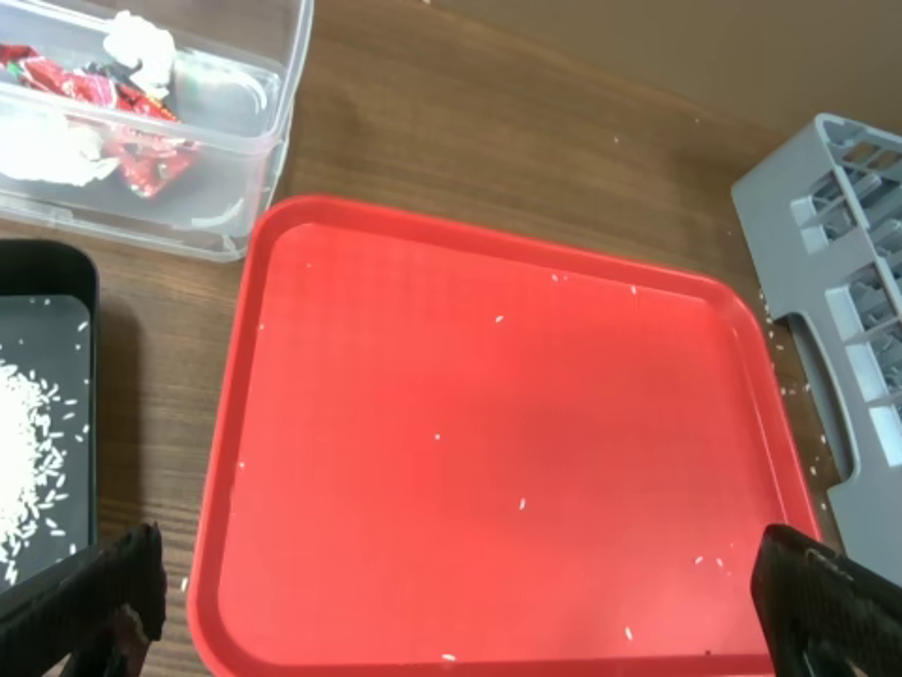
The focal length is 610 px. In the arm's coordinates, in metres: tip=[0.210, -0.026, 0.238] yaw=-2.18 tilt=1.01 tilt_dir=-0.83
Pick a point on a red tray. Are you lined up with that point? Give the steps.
Red tray: at (506, 469)
Where the gripper would land if lowered vertically: (294, 641)
Gap right in the image ~ 0.117 m
Gap up in the image ~ 0.101 m
Image right, in the arm's axes = (cos(yaw), sin(yaw)) = (cos(-2.18), sin(-2.18)) = (-0.572, -0.820)
Image up, in the arm's axes = (-sin(yaw), cos(yaw)) = (0.820, -0.572)
Move = gap right * image right + gap up * image up = 0.117 * (-0.572, -0.820) + 0.101 * (0.820, -0.572) = (0.016, -0.154) m
New position = tip + move = (0.210, -0.026) + (0.016, -0.154) = (0.226, -0.180) m
Length of the move = sqrt(0.016**2 + (-0.154)**2) = 0.155 m
Lined up (within 0.02 m)? 0.155 >= 0.02, so no
